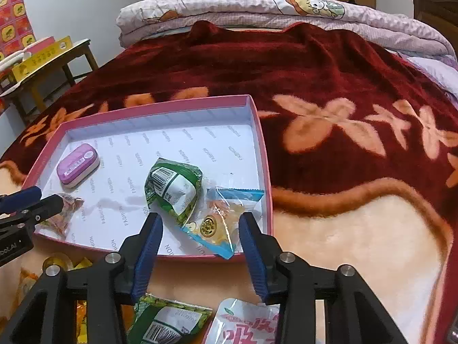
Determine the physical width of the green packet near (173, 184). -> A grasp on the green packet near (173, 184) requires a jaw opening of about 4.3 centimeters.
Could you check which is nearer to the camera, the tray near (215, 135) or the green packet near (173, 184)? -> Checking the tray near (215, 135) against the green packet near (173, 184), the one with less depth is the green packet.
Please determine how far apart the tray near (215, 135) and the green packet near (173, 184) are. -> The straight-line distance between the tray near (215, 135) and the green packet near (173, 184) is 9.8 centimeters.
